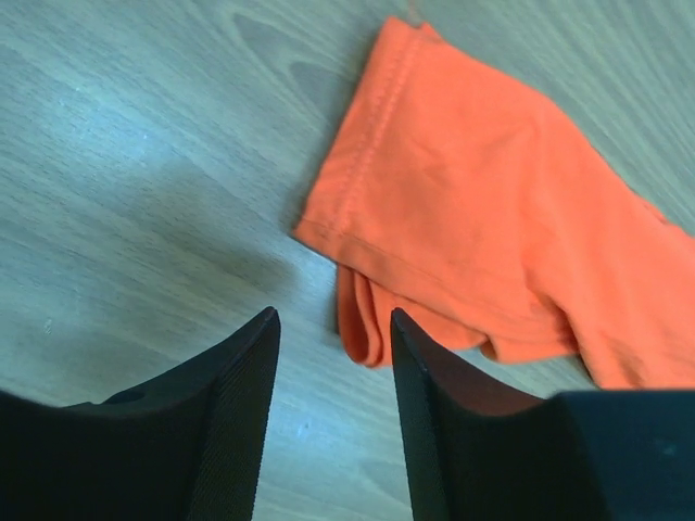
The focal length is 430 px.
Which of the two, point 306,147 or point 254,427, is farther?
point 306,147

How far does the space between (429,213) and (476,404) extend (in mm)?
126

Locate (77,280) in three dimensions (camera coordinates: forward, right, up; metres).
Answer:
(0.157, -0.102, -0.006)

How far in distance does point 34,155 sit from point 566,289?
243mm

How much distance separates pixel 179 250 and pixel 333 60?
105mm

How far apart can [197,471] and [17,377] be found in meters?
0.127

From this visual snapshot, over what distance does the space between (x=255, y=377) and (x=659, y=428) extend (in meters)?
0.095

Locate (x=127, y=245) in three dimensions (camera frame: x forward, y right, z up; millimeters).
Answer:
(163, -86, 8)

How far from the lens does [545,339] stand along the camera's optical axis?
0.236 meters

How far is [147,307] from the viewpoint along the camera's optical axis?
0.169 meters

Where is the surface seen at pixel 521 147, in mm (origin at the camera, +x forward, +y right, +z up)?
(192, 78, 54)

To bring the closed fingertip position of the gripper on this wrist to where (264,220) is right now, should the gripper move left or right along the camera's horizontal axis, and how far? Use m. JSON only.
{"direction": "left", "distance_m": 0.031}

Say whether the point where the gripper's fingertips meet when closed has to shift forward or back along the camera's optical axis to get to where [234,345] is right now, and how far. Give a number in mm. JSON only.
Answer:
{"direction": "back", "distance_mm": 42}

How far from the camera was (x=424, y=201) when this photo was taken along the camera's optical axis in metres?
0.184

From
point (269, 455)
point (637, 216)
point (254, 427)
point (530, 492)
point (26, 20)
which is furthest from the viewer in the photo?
point (637, 216)

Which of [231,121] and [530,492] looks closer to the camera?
[530,492]

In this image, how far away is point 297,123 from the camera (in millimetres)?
182

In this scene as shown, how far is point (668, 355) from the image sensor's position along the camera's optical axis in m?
0.282

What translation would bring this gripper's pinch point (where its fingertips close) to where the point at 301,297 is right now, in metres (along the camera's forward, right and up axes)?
(0.045, -0.016, 0.004)

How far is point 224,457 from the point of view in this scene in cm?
8.5

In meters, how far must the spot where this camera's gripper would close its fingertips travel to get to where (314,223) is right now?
0.050

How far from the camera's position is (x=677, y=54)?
27.7 centimetres

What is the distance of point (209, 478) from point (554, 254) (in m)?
0.198

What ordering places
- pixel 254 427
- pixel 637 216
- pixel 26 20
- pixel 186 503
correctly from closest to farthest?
pixel 186 503 → pixel 254 427 → pixel 26 20 → pixel 637 216

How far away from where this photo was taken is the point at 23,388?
15.5 centimetres

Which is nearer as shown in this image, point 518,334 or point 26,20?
point 26,20

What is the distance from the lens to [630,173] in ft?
0.900
